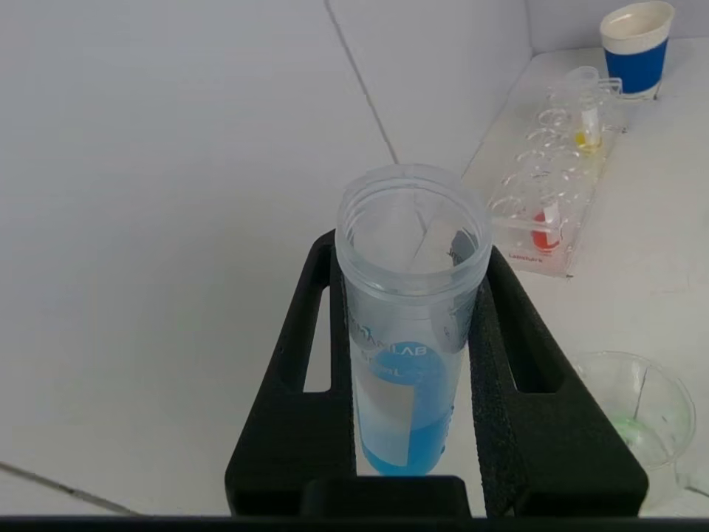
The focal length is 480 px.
Compute the depth of the spot at pixel (x=179, y=152) in camera coordinates. The depth is 13.3 inches.
Estimate the true distance between the spot at pixel (x=223, y=103) and the spot at pixel (x=243, y=161). Around 1.8 inches, point to point.
Which is more close to camera, the spot at pixel (x=243, y=161) or the spot at pixel (x=297, y=438)? I'd say the spot at pixel (x=297, y=438).
i need the depth for the spot at pixel (x=580, y=121) Looks like 22.3 inches.
